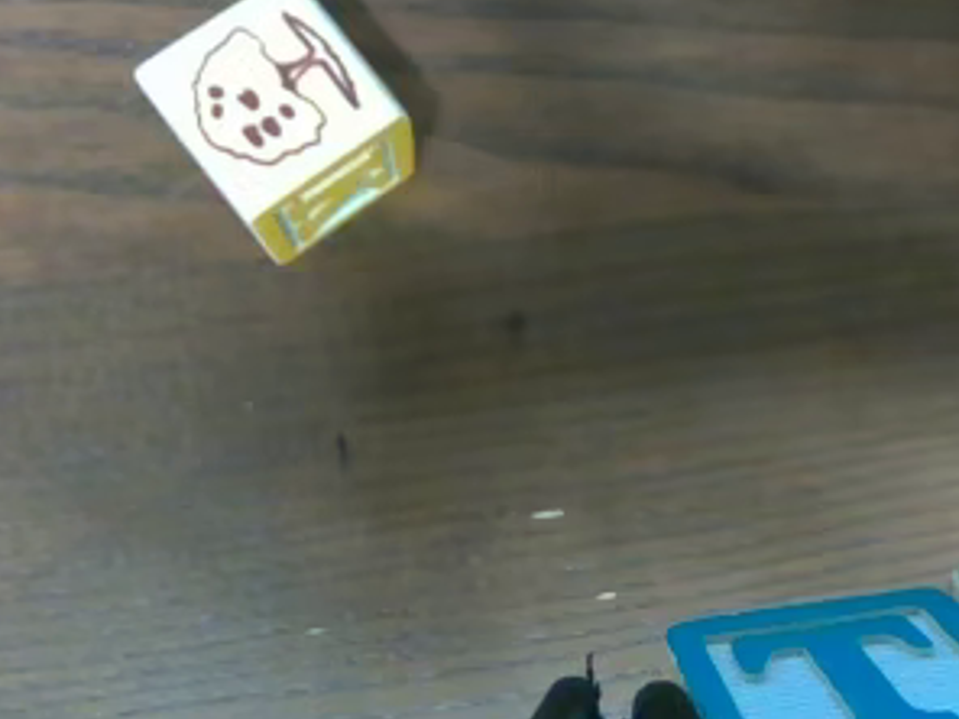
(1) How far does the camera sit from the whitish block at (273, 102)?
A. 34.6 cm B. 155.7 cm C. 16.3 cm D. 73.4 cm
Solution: C.
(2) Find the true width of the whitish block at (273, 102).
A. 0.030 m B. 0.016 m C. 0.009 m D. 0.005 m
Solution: A.
